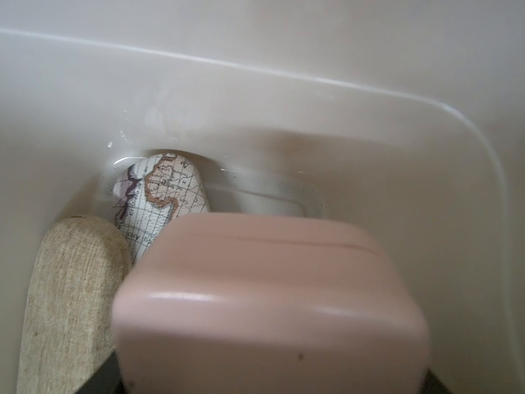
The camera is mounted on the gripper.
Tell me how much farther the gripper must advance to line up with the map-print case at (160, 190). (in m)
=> 0.069 metres.
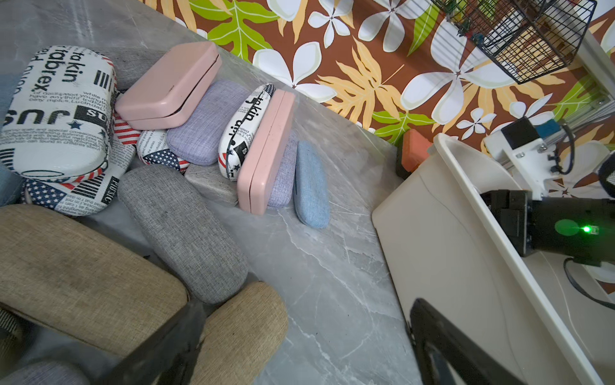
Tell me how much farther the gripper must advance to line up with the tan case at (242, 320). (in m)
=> 0.063 metres.
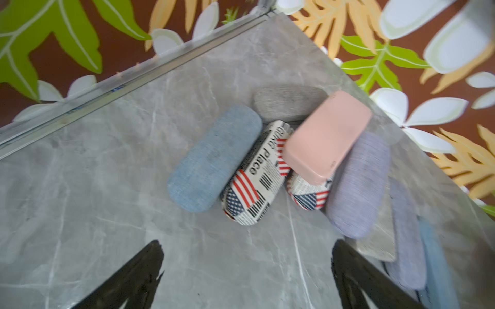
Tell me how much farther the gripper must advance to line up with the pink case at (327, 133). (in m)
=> 0.166 metres.
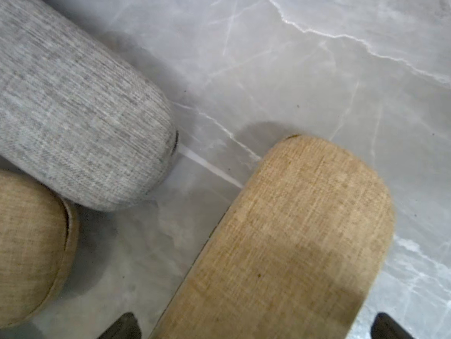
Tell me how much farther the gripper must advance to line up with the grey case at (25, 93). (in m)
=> 0.042 metres.
